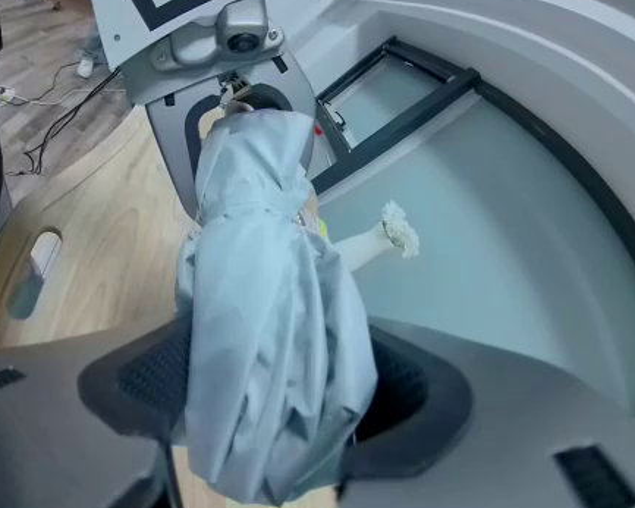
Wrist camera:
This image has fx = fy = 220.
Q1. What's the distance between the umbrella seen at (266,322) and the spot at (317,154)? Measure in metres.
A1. around 1.636m

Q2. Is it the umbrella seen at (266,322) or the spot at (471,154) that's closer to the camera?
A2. the umbrella seen at (266,322)

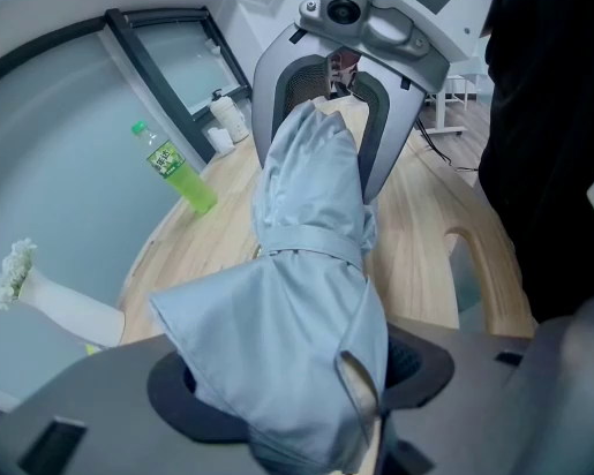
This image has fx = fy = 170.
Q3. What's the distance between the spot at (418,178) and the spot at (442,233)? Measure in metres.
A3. around 0.096m

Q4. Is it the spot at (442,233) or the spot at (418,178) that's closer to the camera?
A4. the spot at (442,233)

